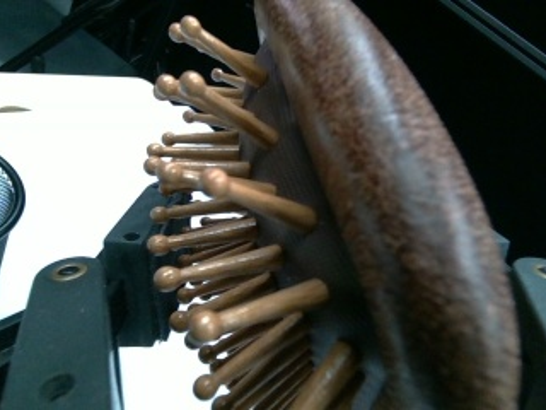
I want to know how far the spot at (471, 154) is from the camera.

about 105.5 cm

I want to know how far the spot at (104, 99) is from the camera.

about 51.5 cm

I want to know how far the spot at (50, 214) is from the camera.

about 32.4 cm

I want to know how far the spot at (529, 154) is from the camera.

about 99.4 cm

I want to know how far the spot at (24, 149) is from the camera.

about 35.6 cm

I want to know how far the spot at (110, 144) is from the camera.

about 43.1 cm

